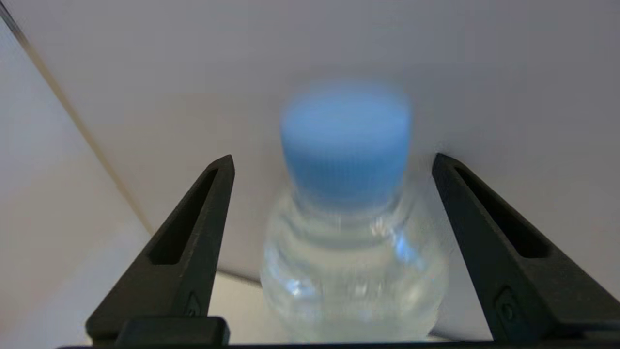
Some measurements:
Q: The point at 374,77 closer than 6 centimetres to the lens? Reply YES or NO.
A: NO
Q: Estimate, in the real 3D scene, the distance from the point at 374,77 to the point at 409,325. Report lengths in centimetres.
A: Around 14.2 centimetres.
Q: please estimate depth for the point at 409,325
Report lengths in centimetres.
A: Its depth is about 17.9 centimetres.
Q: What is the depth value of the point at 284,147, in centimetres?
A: Estimated at 14.6 centimetres.
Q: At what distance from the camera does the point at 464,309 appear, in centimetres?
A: Somewhere near 17.4 centimetres.
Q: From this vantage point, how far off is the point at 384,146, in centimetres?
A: About 12.7 centimetres from the camera.
